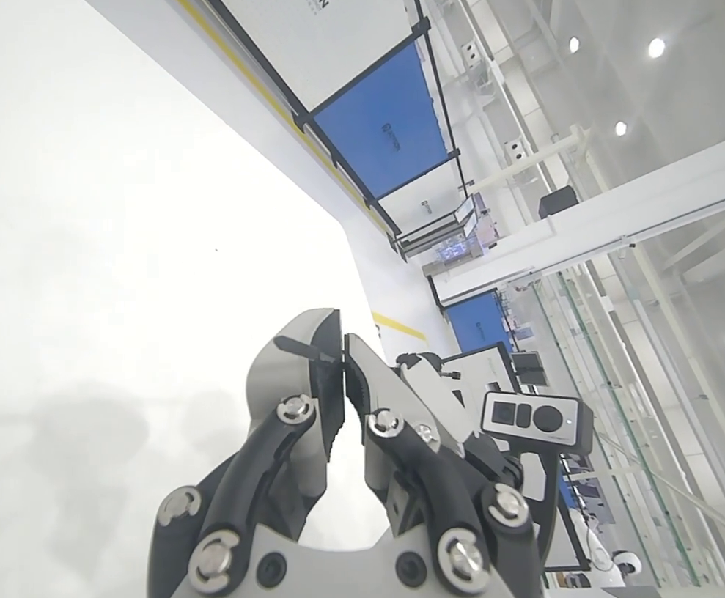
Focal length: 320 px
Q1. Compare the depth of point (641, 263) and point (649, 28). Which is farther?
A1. Point (641, 263)

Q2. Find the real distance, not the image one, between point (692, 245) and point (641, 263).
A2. 0.49 meters

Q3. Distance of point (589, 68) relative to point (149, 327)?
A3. 4.86 meters

